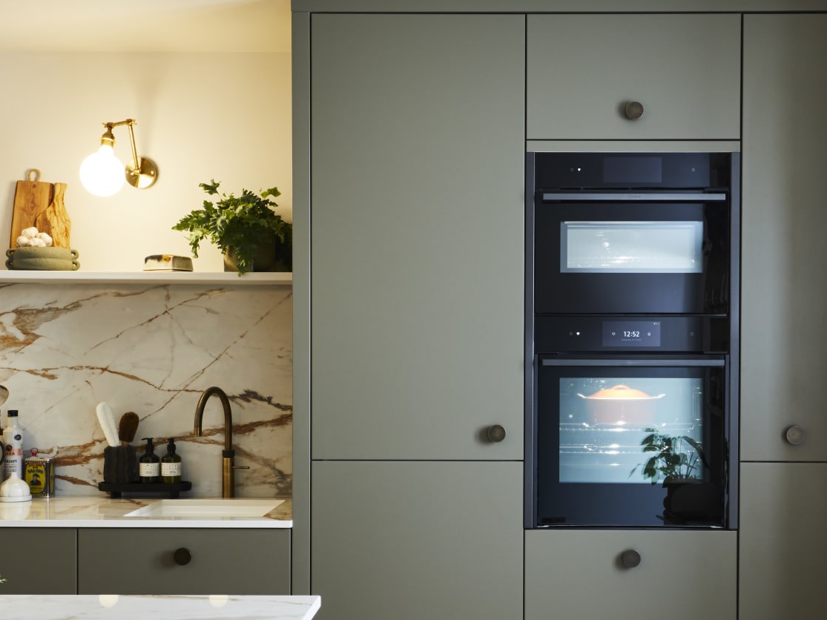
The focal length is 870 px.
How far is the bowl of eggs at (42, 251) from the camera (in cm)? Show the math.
Opposite edges: (6, 253), (78, 253)
True span ~ 21.9 cm
Apparent span = 78 - 6 = 72 px
Depth = focal length * true span / apparent span = 870 * 21.9 / 72 = 264.6 cm
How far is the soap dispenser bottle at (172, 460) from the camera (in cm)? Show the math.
Opposite edges: (171, 438), (171, 483)
True span ~ 14.4 cm
Apparent span = 483 - 438 = 45 px
Depth = focal length * true span / apparent span = 870 * 14.4 / 45 = 278.4 cm
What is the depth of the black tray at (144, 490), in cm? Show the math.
Opposite edges: (99, 490), (191, 489)
True span ~ 28.9 cm
Apparent span = sqrt((191 - 99)**2 + (490 - 489)**2) = 92 px
Depth = focal length * true span / apparent span = 870 * 28.9 / 92 = 273.3 cm
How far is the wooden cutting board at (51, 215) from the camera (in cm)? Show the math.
Opposite edges: (55, 182), (55, 246)
True span ~ 20.4 cm
Apparent span = 246 - 182 = 64 px
Depth = focal length * true span / apparent span = 870 * 20.4 / 64 = 277.3 cm
